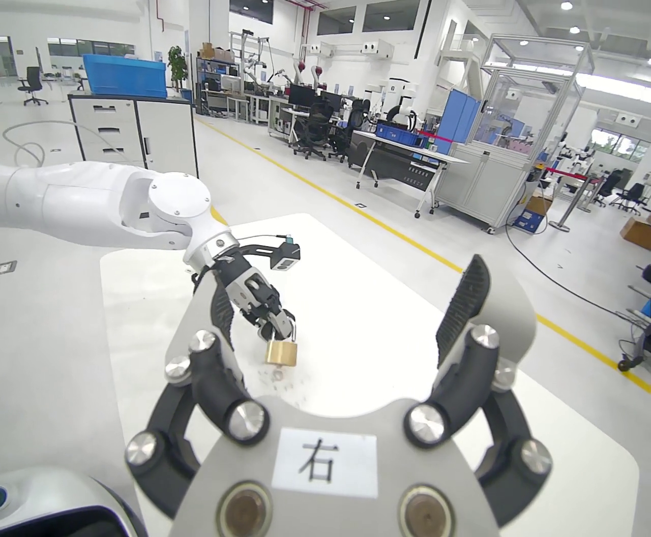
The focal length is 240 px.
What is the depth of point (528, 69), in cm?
223.9
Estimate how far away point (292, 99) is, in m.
4.694
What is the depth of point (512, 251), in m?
2.549
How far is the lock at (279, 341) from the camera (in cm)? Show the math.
True size ≈ 4.1 cm
Edge pixels: (269, 341), (295, 343)
Size in pixels = √((295 - 269)² + (343 - 341)²) = 26 px
Distance = focal length × true size / size in pixels = 240 × 4.1 / 26 = 37.8 cm
